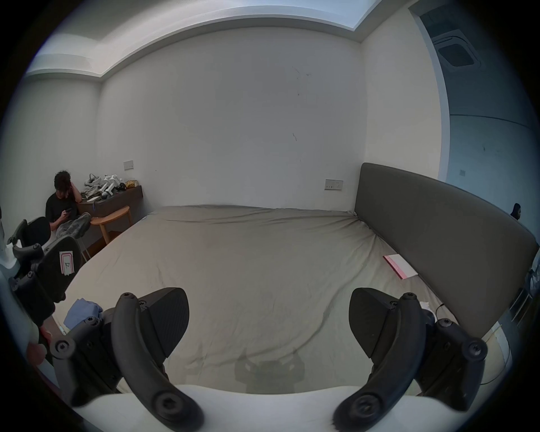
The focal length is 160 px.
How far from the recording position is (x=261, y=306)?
1.734ft

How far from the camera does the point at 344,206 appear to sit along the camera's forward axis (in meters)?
1.459

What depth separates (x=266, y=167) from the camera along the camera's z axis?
4.379 ft

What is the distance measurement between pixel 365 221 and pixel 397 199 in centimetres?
42.7

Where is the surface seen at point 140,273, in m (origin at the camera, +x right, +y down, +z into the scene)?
(-0.646, 0.286, 0.585)

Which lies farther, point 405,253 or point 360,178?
point 360,178

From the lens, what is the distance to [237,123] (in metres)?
1.183

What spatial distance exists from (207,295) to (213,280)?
8.5 cm

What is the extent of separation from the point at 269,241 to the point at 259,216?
15.27 inches

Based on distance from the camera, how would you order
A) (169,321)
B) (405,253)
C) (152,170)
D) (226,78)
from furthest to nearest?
1. (152,170)
2. (226,78)
3. (405,253)
4. (169,321)

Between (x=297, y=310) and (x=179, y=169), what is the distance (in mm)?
1490

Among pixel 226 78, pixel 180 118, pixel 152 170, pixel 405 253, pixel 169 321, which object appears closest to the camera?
pixel 169 321

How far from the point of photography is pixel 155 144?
1.214 meters

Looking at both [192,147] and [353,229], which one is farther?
[192,147]

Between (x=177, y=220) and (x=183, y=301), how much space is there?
4.197 ft

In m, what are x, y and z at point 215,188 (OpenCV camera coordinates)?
(-0.501, -0.252, 1.402)

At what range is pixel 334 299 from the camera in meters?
0.549

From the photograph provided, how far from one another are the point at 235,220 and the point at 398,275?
1.141 meters

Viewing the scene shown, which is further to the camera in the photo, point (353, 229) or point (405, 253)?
point (353, 229)

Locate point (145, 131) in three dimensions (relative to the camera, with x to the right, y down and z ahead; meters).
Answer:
(-1.275, -0.870, 1.146)

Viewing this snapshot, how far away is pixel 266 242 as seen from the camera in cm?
94.0

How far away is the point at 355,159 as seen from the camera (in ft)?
4.205

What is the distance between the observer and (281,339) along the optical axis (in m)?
0.404
